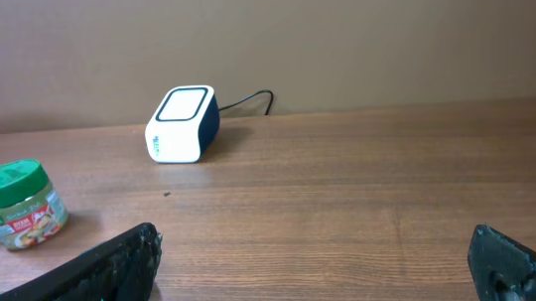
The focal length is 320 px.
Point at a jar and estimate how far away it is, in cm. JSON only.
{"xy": [34, 215], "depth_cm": 35.7}
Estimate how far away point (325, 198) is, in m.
0.403
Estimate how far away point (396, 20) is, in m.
0.565
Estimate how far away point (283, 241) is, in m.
0.344
